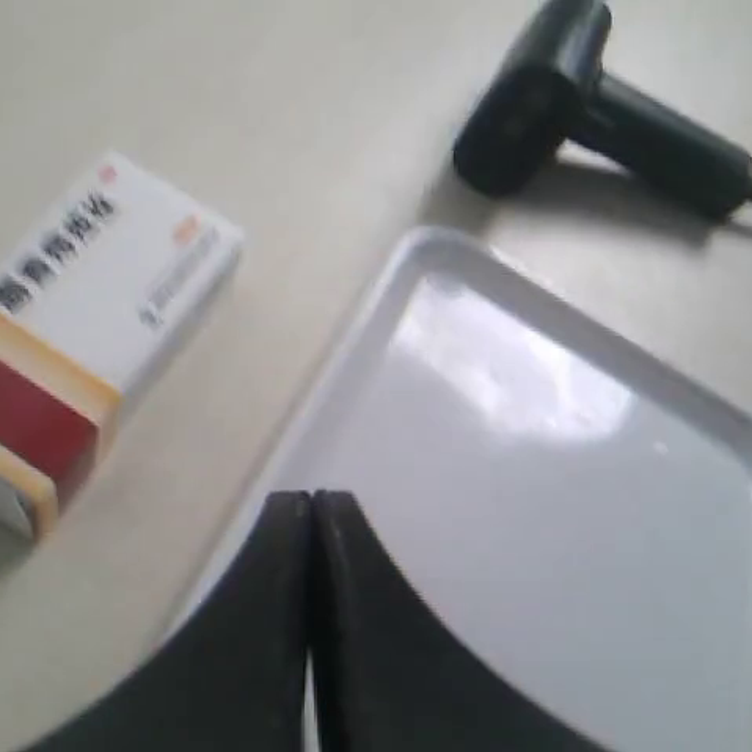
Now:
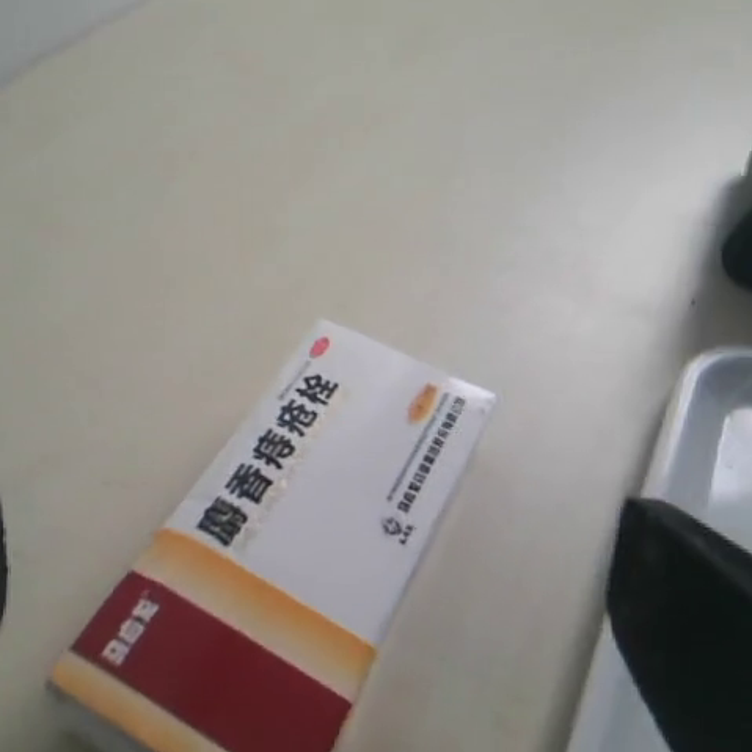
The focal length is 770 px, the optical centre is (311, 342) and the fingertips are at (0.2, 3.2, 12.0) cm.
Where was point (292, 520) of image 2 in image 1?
[66, 299]
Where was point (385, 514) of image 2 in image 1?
[142, 307]
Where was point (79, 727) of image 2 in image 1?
out of view
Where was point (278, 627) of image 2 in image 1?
[51, 370]
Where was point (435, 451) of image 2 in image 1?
[190, 269]
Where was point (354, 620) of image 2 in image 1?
[107, 375]
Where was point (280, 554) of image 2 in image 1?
[59, 324]
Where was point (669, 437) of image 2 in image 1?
[375, 287]
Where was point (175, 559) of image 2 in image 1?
out of view
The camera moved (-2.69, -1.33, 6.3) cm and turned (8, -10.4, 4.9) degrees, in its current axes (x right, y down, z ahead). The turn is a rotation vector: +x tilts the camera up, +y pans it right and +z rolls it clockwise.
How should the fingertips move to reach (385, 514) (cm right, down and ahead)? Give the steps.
Match in image 1: (142, 307)
Lens distortion: small
With the camera's turn undone = (142, 307) rotated by (-8, 10.4, -4.9) degrees = (286, 423)
Disparity in x = 286 − 385 = -99 px
Pixels from centre = 286 − 311 = -25 px
Depth = (focal length × move right − pixels from centre × move ahead) / disparity = (770 × (-2.69) − (-25) × 6.3) / (-99) = (-2071.3 − (-157.5)) / (-99) = -1913.8 / (-99) = 19.3 cm
Right of the camera = (x − centre x) × depth / focal length = (385 − 311) × 19.3 / 770 = 1.9 cm
Down from the camera = (y − centre y) × depth / focal length = (514 − 342) × 19.3 / 770 = 4.3 cm
From the fingertips = (right, down, depth) − fingertips = (1.9, 4.3, 19.3) − (0.2, 3.2, 12.0) = (1.7, 1.1, 7.3) cm
Would the fingertips close on that exact spot? no
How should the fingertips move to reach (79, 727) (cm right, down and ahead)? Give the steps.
Match in image 1: out of view, so can't triangulate
Estimated depth ≈ 16.8 cm
Right of the camera = (x − centre x) × depth / focal length = (79 − 311) × 16.8 / 770 = -5.1 cm
Down from the camera = (y − centre y) × depth / focal length = (727 − 342) × 16.8 / 770 = 8.4 cm
From the fingertips = (right, down, depth) − fingertips = (-5.1, 8.4, 16.8) − (0.2, 3.2, 12.0) = (-5.3, 5.2, 4.8) cm
Would the fingertips close on that exact spot? no
